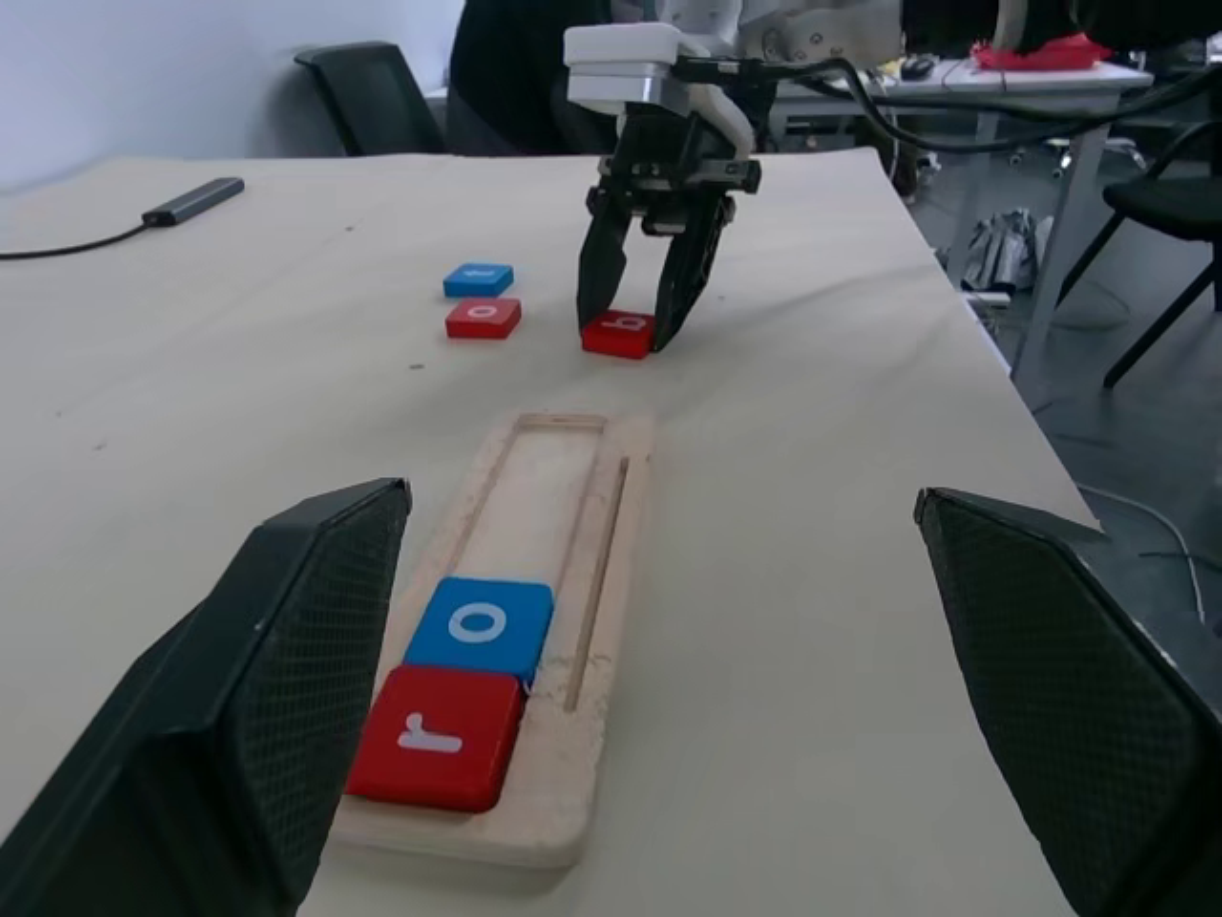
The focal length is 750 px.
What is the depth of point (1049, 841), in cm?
7.3
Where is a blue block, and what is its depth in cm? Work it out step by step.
Pixel: (485, 625)
Edges: (424, 614), (544, 636)
Span in pixels = sqrt((544 - 424)**2 + (636 - 614)**2) = 122 px
Real span ~ 3.3 cm
Depth = focal length * real span / span in pixels = 750 * 3.3 / 122 = 20.3 cm
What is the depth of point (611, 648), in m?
0.19
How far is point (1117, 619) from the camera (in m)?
0.07
